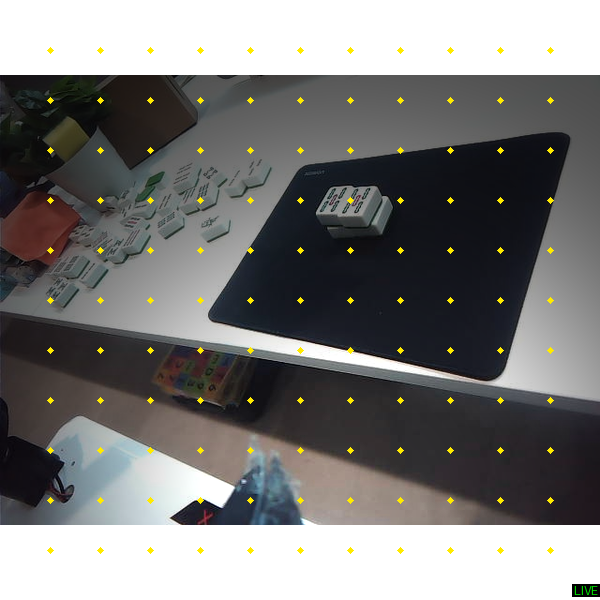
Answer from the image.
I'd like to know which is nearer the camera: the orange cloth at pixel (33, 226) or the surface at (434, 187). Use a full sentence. Of the orange cloth at pixel (33, 226) and the surface at (434, 187), the shallower in depth is the surface at (434, 187).
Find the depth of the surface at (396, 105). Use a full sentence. Relative to the camera, the surface at (396, 105) sits at a depth of 25.0 inches.
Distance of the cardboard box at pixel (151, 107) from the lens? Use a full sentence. The cardboard box at pixel (151, 107) is at a depth of 39.4 inches.
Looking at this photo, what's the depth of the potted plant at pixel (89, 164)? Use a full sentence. The scene depth at the potted plant at pixel (89, 164) is 36.3 inches.
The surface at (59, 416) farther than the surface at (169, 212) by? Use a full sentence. The depth of the surface at (59, 416) minus the depth of the surface at (169, 212) comes out to 51.0 inches.
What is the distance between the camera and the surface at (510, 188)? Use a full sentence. The surface at (510, 188) has a depth from the camera of 16.8 inches.
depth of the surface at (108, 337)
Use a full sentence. The z-distance from the camera to the surface at (108, 337) is 90.0 inches.
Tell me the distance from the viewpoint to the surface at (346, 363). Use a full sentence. The camera is separated from the surface at (346, 363) by 16.1 inches.
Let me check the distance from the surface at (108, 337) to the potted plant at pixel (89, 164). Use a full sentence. The straight-line distance between the surface at (108, 337) and the potted plant at pixel (89, 164) is 61.7 inches.
